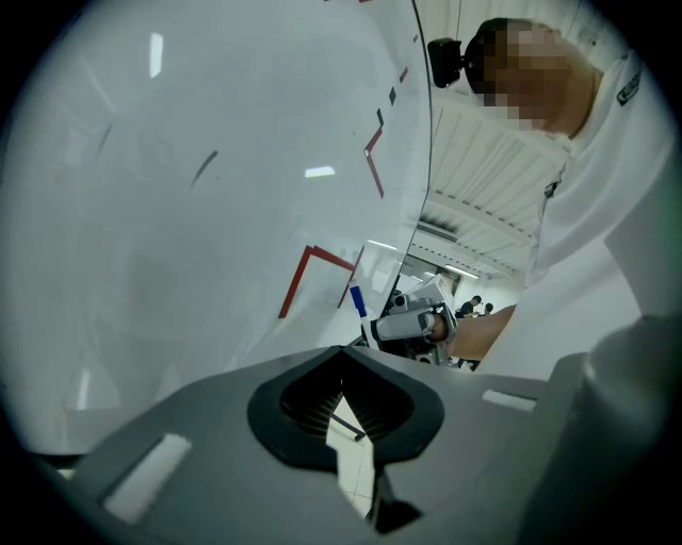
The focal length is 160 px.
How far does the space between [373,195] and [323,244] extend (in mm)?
135

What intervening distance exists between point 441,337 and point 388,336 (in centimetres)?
11.3

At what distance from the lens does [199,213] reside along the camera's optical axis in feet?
0.223

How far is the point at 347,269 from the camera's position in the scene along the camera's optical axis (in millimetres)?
263

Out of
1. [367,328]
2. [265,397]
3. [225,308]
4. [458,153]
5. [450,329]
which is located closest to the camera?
[265,397]

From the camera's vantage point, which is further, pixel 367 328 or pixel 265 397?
pixel 367 328

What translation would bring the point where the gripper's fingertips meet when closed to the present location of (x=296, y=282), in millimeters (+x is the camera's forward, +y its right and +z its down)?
(53, -54, -41)

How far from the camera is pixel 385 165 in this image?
242mm

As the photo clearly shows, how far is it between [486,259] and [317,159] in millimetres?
5245

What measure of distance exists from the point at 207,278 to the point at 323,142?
14.2cm

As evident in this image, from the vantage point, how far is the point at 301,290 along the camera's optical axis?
17.5 centimetres

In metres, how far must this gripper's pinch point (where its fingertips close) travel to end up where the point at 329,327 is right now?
0.185

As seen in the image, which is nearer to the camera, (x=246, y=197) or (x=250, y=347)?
(x=246, y=197)

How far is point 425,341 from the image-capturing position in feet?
0.714

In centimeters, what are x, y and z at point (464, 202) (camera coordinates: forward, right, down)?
(228.3, 214.0, -118.4)

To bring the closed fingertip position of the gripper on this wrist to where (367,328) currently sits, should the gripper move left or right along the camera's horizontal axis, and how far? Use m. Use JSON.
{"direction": "right", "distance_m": 0.020}

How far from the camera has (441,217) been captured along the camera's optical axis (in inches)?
117.30

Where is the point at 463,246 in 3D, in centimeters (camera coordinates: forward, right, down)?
(362.5, 320.4, -63.5)

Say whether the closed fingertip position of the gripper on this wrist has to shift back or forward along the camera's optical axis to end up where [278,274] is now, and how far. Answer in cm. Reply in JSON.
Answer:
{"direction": "forward", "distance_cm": 2.8}

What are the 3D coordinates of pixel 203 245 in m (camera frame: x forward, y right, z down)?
(0.076, -0.080, -0.015)

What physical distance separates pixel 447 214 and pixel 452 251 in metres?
1.667

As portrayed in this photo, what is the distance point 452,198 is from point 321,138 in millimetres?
3174

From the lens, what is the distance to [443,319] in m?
0.212

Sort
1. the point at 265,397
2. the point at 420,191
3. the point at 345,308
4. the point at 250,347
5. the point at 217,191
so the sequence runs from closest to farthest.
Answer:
the point at 265,397 < the point at 217,191 < the point at 250,347 < the point at 345,308 < the point at 420,191

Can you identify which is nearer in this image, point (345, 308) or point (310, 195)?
point (310, 195)

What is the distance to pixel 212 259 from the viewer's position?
0.273 feet

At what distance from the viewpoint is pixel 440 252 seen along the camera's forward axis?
452.5cm
